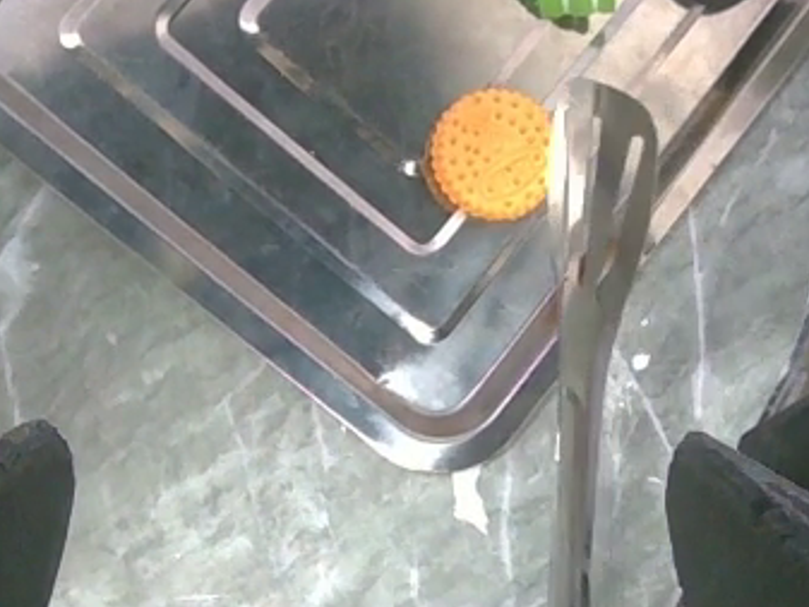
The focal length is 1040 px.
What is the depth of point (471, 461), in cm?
38.3
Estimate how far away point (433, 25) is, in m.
0.391
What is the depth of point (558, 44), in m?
0.401
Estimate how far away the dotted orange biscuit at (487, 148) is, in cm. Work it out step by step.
Real size ≈ 4.9 cm
Endpoints: (482, 219), (493, 88)
Size in pixels = √((493 − 482)² + (219 − 88)²) = 131 px
Distance from the camera = focal length × real size ÷ size in pixels = 1040 × 4.9 ÷ 131 = 38.9 cm
